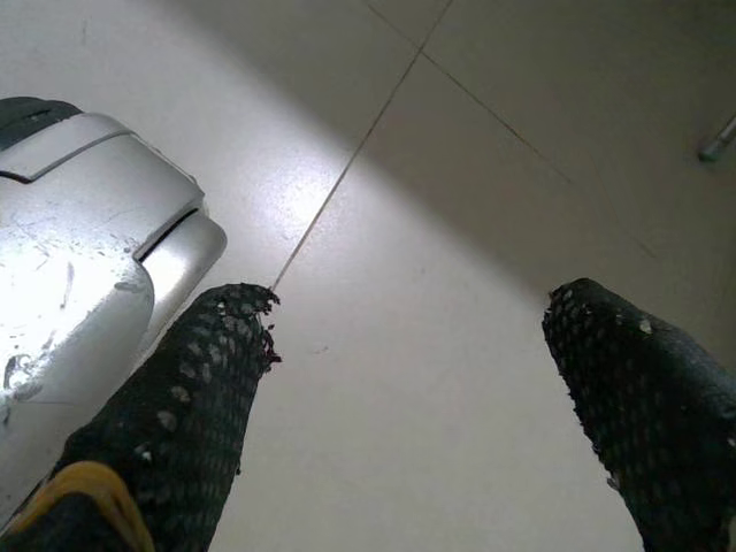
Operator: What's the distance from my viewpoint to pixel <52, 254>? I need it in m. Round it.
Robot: 0.11 meters
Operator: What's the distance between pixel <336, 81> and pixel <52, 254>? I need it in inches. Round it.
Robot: 17 inches
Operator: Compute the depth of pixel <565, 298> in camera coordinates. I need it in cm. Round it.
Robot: 9 centimeters
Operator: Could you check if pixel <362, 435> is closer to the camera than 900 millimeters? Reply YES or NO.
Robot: YES
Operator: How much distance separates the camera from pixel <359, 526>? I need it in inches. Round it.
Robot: 19 inches
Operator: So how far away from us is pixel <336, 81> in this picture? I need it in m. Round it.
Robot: 0.50 meters
